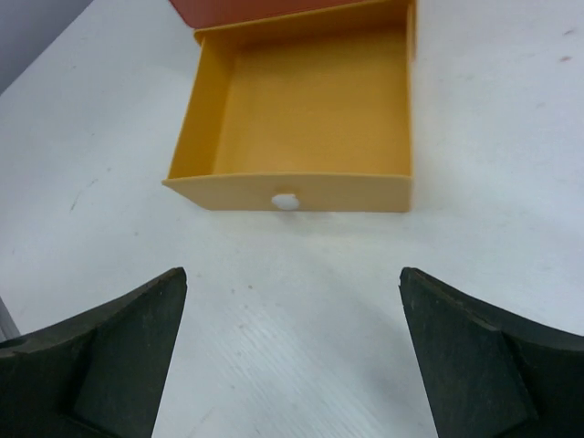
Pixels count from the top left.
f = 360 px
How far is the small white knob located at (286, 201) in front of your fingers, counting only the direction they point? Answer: That'd be 11.4 cm.
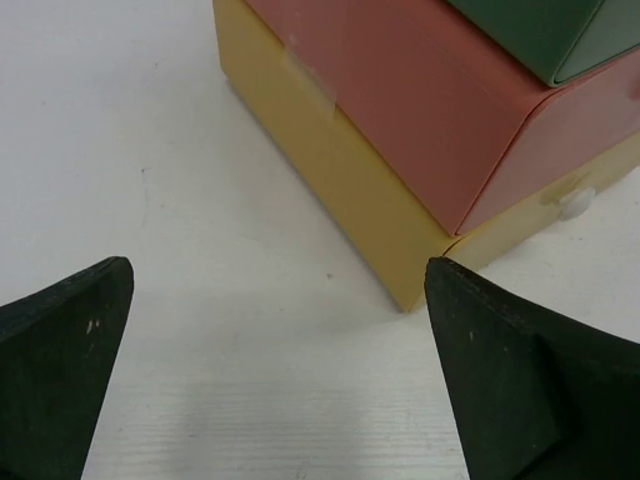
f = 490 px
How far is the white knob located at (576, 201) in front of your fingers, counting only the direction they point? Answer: That'd be 7.3 cm.
